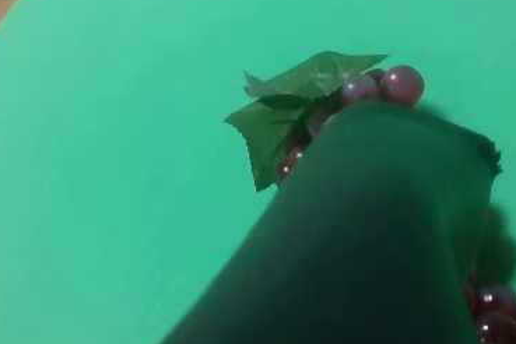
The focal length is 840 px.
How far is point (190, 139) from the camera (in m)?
0.494
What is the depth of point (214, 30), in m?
0.537
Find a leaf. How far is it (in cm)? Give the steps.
Location: (320, 74)
Endpoints: (249, 94), (384, 57)
Size in pixels = √((384 - 249)² + (94 - 57)²) = 140 px
True size ≈ 6.4 cm
Distance from the camera = focal length × true size / size in pixels = 840 × 6.4 / 140 = 38.4 cm
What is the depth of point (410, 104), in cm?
35.7
